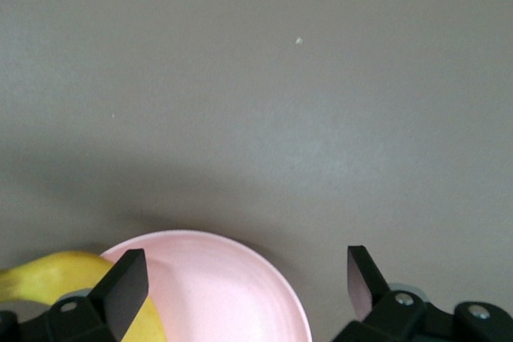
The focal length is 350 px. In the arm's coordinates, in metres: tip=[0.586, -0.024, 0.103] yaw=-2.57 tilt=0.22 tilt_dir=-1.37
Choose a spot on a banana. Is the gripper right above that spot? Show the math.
Banana: pixel (57, 274)
Spot straight below the gripper: (245, 288)
Gap right in the picture ≈ -0.122 m
Gap up in the picture ≈ -0.007 m (measured in the arm's xy plane; from this camera angle, the point appears above the landing spot)
Picture right, in the arm's axes = (cos(yaw), sin(yaw)) = (cos(-2.57), sin(-2.57)) = (-0.841, -0.541)
Picture up, in the arm's axes = (-sin(yaw), cos(yaw)) = (0.541, -0.841)
Move = gap right × picture right + gap up × picture up = -0.122 × (-0.841, -0.541) + (-0.007) × (0.541, -0.841) = (0.099, 0.072) m
Target = tip + move = (0.586, -0.024) + (0.099, 0.072) = (0.685, 0.048) m
Length of the move = √(0.099² + 0.072²) = 0.122 m
Lined up (within 0.02 m)? 0.122 ≥ 0.02, so no
